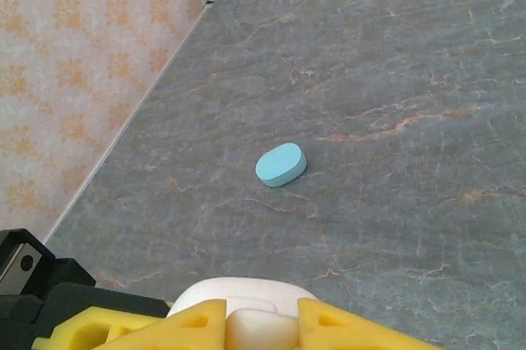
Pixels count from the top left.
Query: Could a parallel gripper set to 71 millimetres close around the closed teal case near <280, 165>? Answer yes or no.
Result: yes
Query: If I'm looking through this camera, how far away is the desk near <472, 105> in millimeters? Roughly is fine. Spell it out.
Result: four hundred thirty-seven millimetres
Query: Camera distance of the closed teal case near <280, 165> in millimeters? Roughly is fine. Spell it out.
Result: four hundred seventy-nine millimetres
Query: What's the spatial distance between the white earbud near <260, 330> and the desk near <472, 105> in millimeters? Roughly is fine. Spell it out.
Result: four hundred twenty-eight millimetres
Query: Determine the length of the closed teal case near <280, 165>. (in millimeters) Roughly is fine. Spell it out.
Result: sixty-two millimetres
